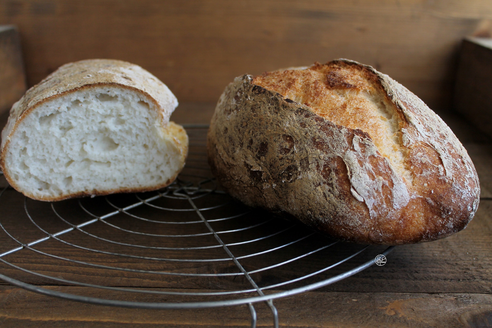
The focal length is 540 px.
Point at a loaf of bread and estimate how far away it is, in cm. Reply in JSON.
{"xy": [343, 154], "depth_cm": 33.0}
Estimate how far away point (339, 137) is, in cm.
33.4
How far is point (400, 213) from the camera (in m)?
0.327
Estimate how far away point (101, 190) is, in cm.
41.6
